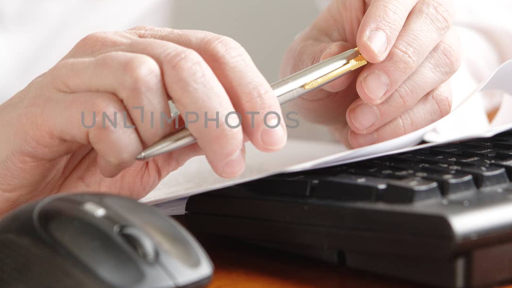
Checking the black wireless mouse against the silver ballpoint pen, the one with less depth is the black wireless mouse.
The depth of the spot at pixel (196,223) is 457 millimeters.
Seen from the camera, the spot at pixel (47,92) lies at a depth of 471 millimeters.
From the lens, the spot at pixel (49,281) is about 368 millimeters away.
